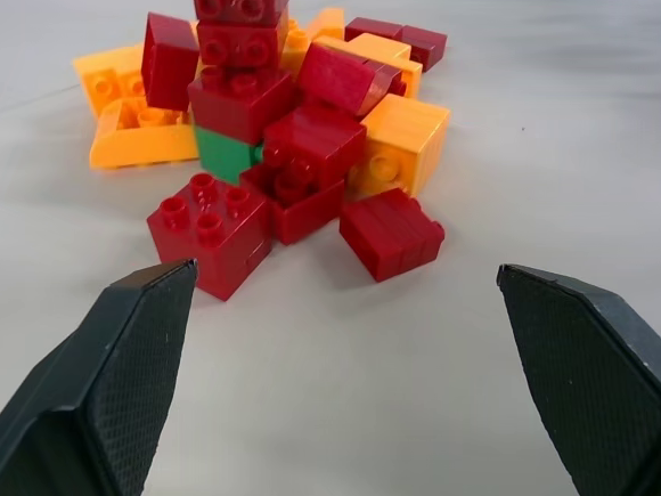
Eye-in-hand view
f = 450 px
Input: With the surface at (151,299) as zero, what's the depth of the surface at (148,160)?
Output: roughly 13.4 cm
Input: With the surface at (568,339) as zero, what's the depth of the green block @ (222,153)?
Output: roughly 12.1 cm
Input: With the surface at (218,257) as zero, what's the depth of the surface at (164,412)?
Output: roughly -6.7 cm
